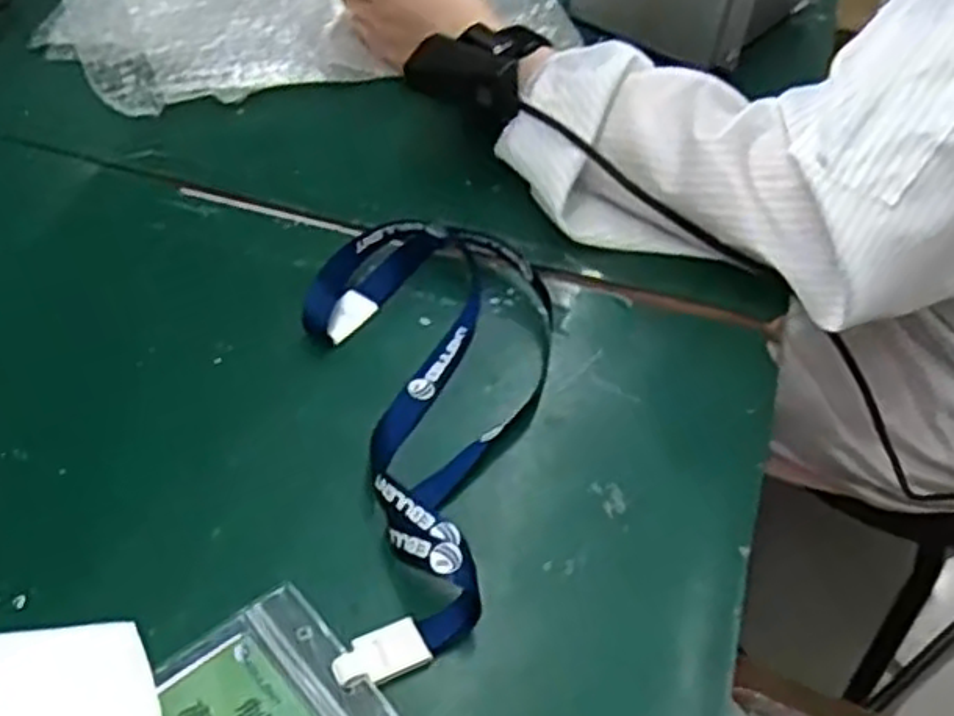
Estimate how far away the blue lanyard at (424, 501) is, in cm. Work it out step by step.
Edge pixels: (385, 222), (427, 667)
Actual size ≈ 21.0 cm
Size in the image = √((427 - 385)² + (667 - 222)²) = 447 px
Focal length ≈ 920 px
Depth = focal length · actual size / size in the image = 920 · 21.0 / 447 = 43.2 cm
